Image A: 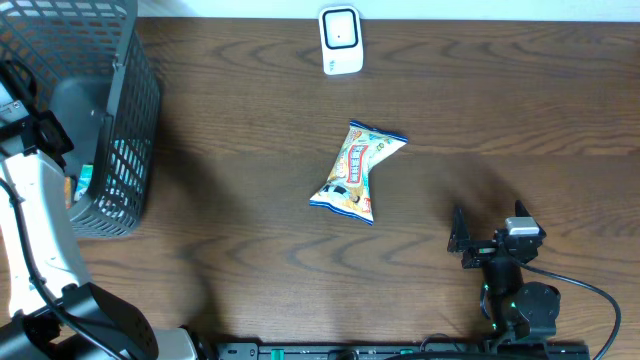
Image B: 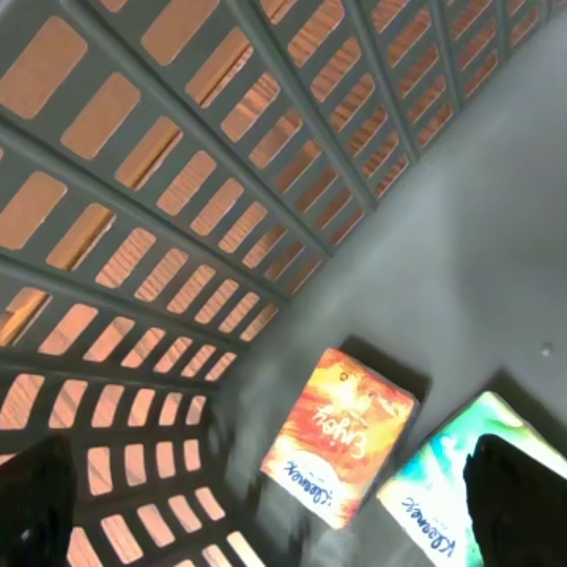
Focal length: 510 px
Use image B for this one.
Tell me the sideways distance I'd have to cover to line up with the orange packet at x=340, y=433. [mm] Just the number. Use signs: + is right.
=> 37
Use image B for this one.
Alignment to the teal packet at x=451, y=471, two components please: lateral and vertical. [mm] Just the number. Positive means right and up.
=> 84, -106
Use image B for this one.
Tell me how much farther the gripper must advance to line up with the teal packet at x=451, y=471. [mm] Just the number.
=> 99
